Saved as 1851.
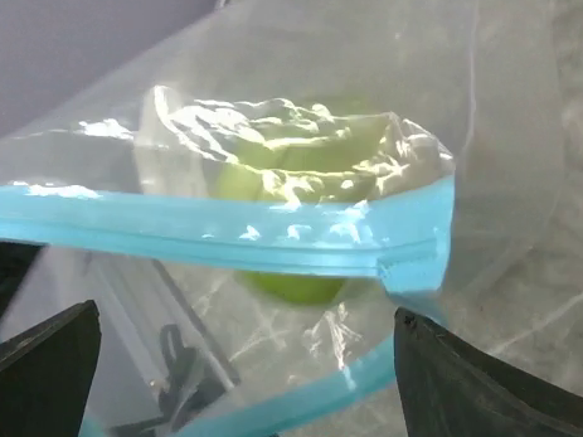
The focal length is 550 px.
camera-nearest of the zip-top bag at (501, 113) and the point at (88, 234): the point at (88, 234)
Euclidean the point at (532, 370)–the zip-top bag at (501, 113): 0.123 m
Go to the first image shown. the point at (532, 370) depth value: 0.255 m
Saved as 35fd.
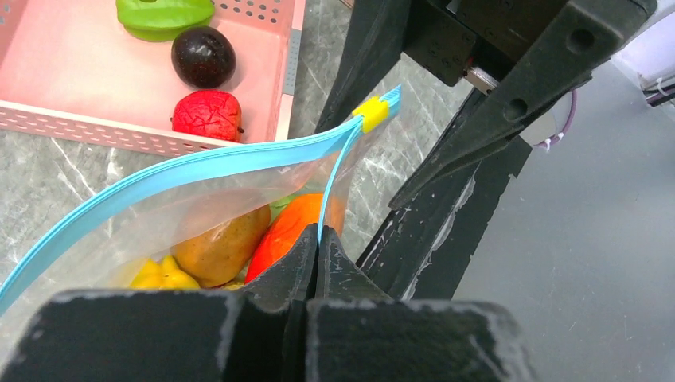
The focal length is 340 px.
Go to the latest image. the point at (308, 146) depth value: 0.133 m
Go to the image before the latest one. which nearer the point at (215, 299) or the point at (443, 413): the point at (443, 413)
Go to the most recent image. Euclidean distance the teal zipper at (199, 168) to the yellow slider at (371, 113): 0.073 m
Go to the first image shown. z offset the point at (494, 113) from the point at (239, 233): 0.170 m
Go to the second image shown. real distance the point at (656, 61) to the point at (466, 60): 0.716 m
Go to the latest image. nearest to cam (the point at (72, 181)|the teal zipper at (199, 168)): the teal zipper at (199, 168)
